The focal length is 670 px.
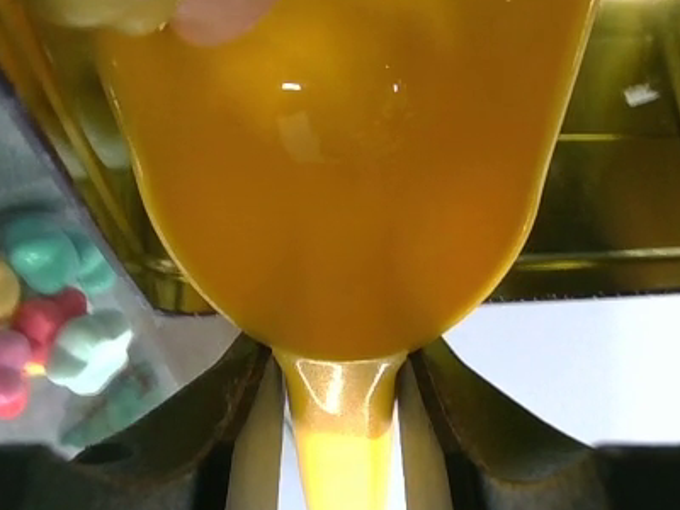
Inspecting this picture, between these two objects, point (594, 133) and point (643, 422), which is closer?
point (594, 133)

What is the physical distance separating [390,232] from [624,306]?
0.550 m

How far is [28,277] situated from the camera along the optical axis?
16.3 cm

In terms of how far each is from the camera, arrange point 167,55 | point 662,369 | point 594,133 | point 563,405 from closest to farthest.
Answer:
point 167,55 < point 594,133 < point 662,369 < point 563,405

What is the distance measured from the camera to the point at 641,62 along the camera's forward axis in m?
0.201

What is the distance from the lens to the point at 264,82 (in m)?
0.093

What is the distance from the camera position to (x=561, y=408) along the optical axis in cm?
66.4

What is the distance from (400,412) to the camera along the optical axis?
12.1cm

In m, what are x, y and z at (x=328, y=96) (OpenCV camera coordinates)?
(-0.002, -0.023, 0.094)

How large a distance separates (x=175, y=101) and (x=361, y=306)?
0.042m

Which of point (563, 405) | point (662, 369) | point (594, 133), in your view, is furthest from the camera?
point (563, 405)

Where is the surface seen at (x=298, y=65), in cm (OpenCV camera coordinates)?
(-0.6, -2.7, 9.2)

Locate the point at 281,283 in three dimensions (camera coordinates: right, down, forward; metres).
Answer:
(-0.009, 0.004, 0.105)

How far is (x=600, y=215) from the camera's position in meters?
0.193

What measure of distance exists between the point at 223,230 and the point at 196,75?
0.076 ft

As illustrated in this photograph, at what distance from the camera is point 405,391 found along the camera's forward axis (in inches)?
4.45

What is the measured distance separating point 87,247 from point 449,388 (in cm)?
11.5

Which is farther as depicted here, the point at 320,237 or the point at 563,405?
the point at 563,405

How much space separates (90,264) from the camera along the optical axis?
175 mm

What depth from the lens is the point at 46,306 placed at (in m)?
0.164

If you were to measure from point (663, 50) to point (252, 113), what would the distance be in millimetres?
161

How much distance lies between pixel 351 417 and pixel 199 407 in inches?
1.61

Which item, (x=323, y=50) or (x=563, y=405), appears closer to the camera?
(x=323, y=50)
